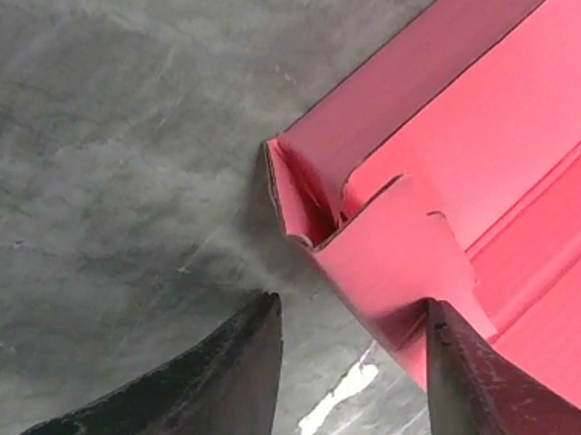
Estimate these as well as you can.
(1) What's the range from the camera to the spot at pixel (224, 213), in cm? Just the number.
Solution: 13.5
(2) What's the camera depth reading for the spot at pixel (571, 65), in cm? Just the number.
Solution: 15.9
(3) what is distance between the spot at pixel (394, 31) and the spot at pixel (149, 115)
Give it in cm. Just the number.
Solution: 5.2
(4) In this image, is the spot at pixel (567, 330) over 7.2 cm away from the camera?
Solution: yes
